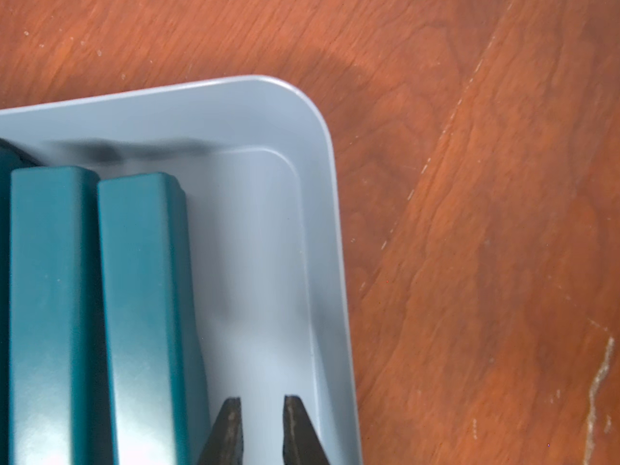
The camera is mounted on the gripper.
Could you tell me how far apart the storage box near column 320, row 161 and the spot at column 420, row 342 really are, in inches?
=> I get 3.4 in.
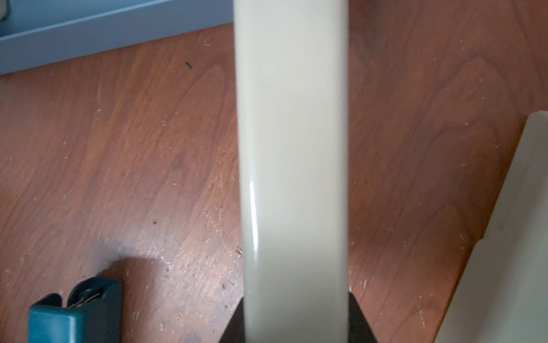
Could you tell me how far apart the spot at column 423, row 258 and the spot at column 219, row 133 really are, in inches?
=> I get 5.2 in.
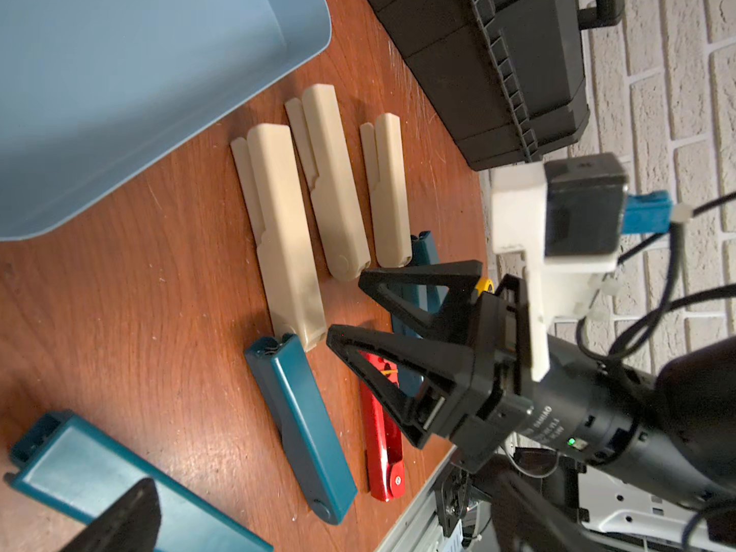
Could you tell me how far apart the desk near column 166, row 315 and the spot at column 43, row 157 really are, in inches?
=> I get 3.4 in.
